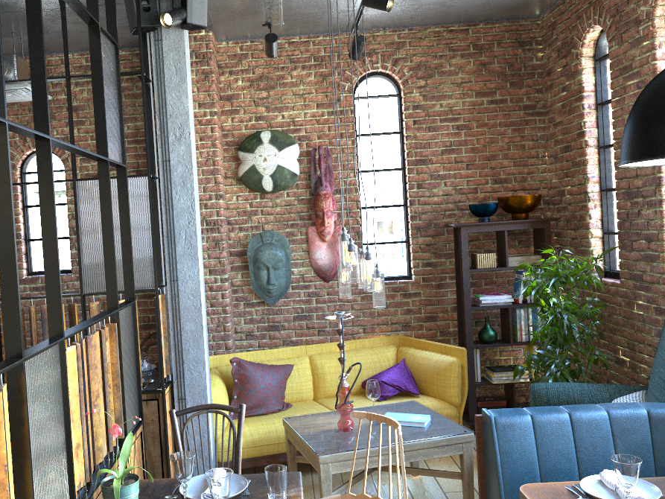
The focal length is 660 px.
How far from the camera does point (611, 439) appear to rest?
10.2ft

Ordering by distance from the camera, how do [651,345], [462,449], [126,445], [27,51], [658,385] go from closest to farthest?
1. [126,445]
2. [658,385]
3. [462,449]
4. [651,345]
5. [27,51]

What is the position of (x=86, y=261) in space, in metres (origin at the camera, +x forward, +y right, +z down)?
(3.68, -1.42, 0.07)

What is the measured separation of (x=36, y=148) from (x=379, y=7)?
93.0 inches

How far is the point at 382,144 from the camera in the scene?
5680 mm

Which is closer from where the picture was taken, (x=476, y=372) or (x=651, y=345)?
(x=651, y=345)

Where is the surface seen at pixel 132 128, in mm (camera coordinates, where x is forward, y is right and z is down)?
(5381, -1683, -1022)

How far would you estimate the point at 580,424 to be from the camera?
10.2ft

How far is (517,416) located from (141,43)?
2787 mm

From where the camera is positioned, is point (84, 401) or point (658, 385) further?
point (658, 385)

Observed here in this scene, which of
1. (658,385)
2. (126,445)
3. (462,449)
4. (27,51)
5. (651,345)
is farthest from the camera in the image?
(27,51)

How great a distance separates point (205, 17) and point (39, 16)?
1913mm

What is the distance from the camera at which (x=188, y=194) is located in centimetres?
395

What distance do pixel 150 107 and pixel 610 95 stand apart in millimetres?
3195

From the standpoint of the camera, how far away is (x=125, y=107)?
5375 millimetres

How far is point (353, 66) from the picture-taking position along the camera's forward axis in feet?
18.1

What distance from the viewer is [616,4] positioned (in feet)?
14.5

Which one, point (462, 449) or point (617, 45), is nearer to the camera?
point (462, 449)

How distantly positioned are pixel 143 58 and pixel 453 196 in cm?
292

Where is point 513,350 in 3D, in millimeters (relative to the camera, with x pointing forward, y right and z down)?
(5703, 1500, 842)

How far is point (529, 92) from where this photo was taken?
5.63 m

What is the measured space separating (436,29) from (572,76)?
1.16m

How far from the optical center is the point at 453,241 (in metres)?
5.63
